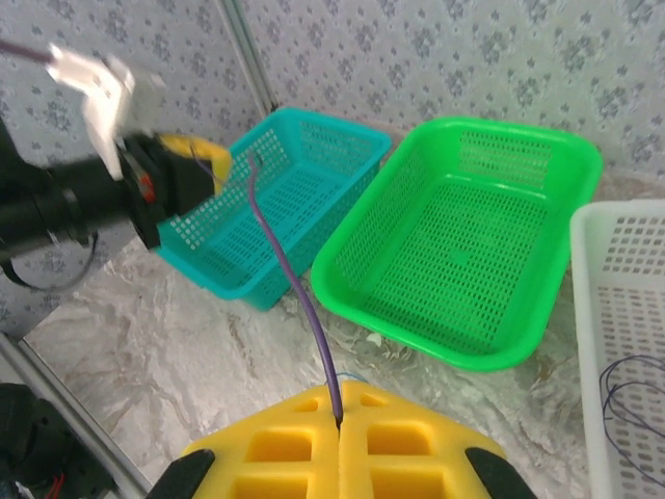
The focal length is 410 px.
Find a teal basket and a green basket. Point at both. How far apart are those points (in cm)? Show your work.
Teal basket: pixel (319, 158), depth ~ 75.6 cm
Green basket: pixel (447, 260), depth ~ 57.3 cm
Gap in the image plane ~ 26.3 cm
Depth gap = 75.6 - 57.3 = 18.3 cm
Distance = sqrt(gap in the image plane**2 + depth gap**2) = sqrt(26.3**2 + 18.3**2) = 32.0 cm
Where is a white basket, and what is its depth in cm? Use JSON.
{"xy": [617, 238], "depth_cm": 46.4}
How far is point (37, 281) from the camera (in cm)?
72.6
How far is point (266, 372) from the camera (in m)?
0.532
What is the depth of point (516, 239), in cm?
56.7
